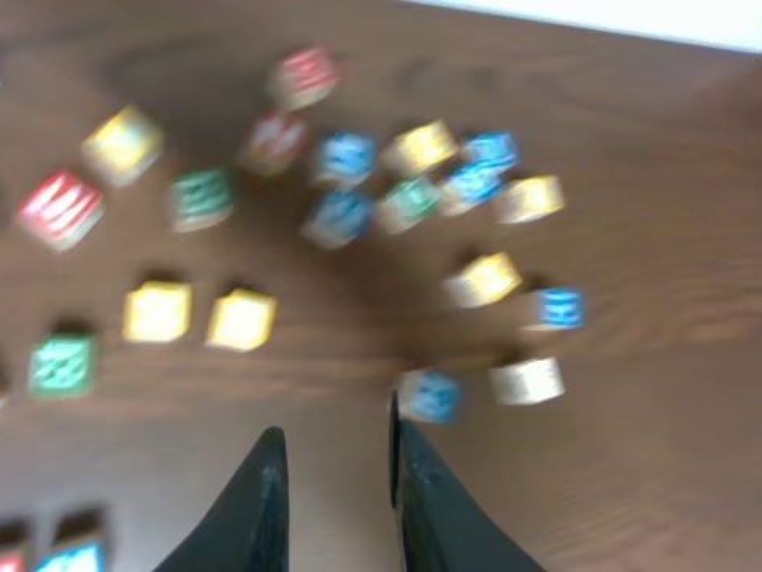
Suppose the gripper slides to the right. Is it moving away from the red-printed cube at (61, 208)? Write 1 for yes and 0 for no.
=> 1
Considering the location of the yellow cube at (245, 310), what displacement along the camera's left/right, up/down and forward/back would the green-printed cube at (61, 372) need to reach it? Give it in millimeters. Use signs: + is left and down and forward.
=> -101, -34, +42
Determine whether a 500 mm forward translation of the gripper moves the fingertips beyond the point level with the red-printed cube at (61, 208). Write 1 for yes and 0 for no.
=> 1
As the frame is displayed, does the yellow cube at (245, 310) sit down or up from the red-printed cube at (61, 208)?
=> down
